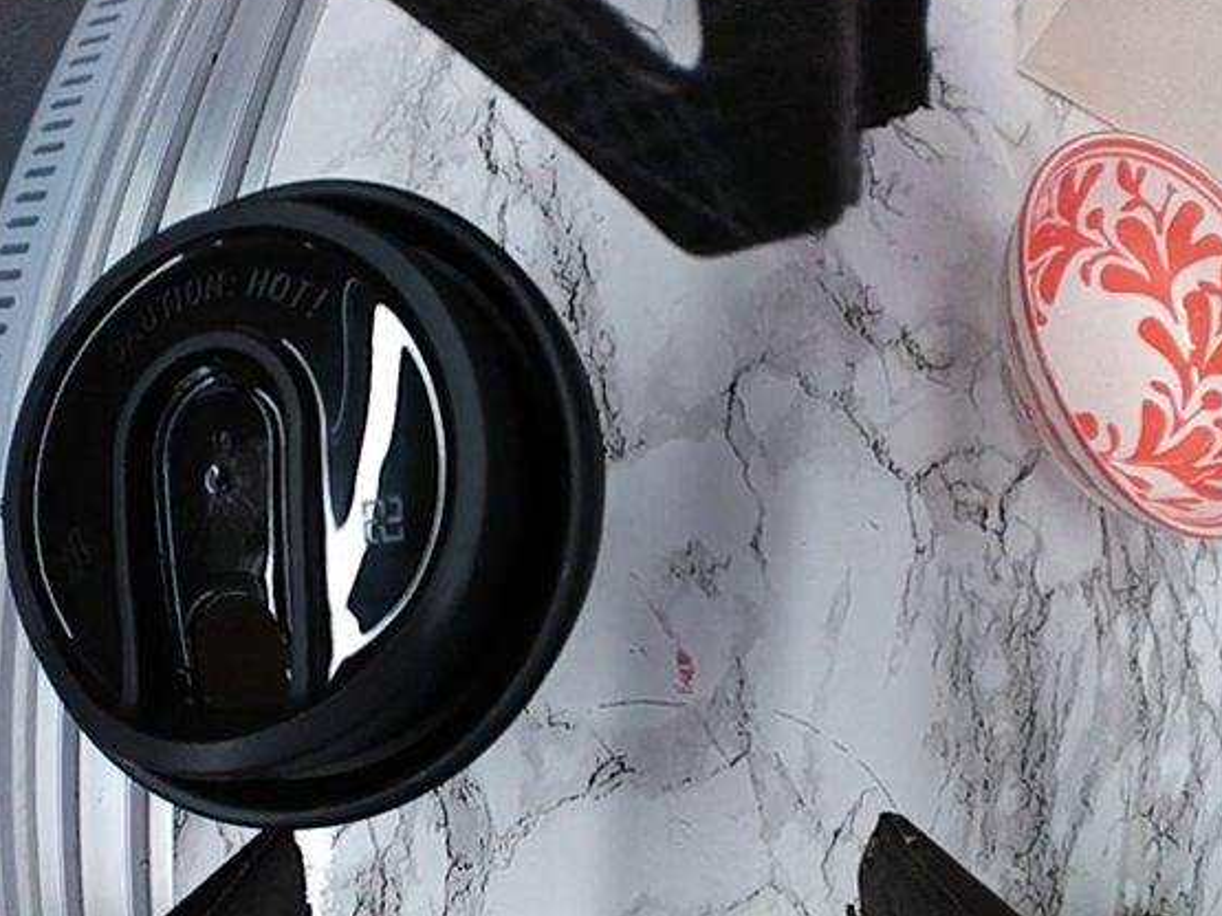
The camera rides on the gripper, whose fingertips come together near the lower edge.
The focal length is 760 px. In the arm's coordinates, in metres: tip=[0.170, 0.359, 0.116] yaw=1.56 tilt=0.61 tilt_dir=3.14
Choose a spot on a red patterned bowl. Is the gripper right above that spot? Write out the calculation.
Red patterned bowl: pixel (1150, 298)
Spot straight below the gripper: (581, 745)
Error right in the picture ≈ 0.186 m
Error up in the picture ≈ 0.127 m
Picture right, in the arm's axes = (cos(yaw), sin(yaw)) = (cos(1.56), sin(1.56)) = (0.011, 1.000)
Picture up, in the arm's axes = (-sin(yaw), cos(yaw)) = (-1.000, 0.011)
Move = error right × picture right + error up × picture up = 0.186 × (0.011, 1.000) + 0.127 × (-1.000, 0.011) = (-0.125, 0.187) m
New position = tip + move = (0.170, 0.359) + (-0.125, 0.187) = (0.045, 0.546) m
Distance to move = √((-0.125)² + 0.187²) = 0.225 m
Lined up (within 0.02 m)? 0.225 ≥ 0.02, so no
